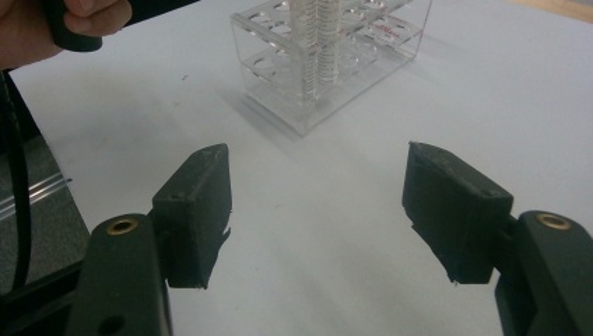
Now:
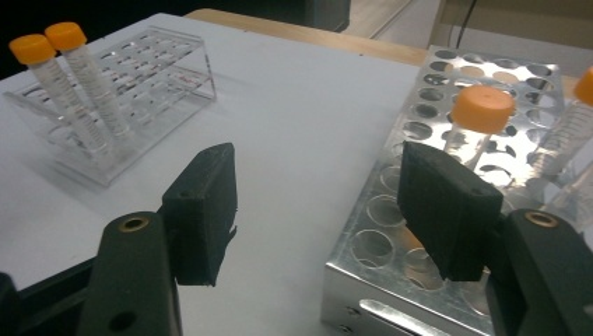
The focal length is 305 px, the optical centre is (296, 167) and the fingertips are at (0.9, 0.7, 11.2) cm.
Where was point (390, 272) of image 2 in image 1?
out of view
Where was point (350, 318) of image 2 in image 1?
out of view
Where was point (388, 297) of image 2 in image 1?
out of view
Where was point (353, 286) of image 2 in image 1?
out of view
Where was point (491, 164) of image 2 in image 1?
out of view
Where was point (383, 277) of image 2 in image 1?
out of view
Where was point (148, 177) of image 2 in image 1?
[345, 133]
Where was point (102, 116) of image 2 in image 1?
[320, 55]
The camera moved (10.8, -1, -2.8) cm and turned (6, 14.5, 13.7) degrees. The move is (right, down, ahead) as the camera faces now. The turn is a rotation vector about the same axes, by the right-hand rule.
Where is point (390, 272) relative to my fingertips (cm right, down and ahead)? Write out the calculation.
In image 1: out of view, so can't triangulate
Estimated depth ≈ 12.9 cm
Right of the camera = (x − centre x) × depth / focal length = (390 − 296) × 12.9 / 305 = 4.0 cm
Down from the camera = (y − centre y) × depth / focal length = (272 − 167) × 12.9 / 305 = 4.4 cm
From the fingertips = (right, down, depth) − fingertips = (4.0, 4.4, 12.9) − (0.9, 0.7, 11.2) = (3.1, 3.7, 1.7) cm
Between the fingers? no
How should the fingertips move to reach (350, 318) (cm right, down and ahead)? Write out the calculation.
In image 1: out of view, so can't triangulate
Estimated depth ≈ 15.9 cm
Right of the camera = (x − centre x) × depth / focal length = (350 − 296) × 15.9 / 305 = 2.8 cm
Down from the camera = (y − centre y) × depth / focal length = (318 − 167) × 15.9 / 305 = 7.9 cm
From the fingertips = (right, down, depth) − fingertips = (2.8, 7.9, 15.9) − (0.9, 0.7, 11.2) = (1.9, 7.2, 4.7) cm
Between the fingers? no
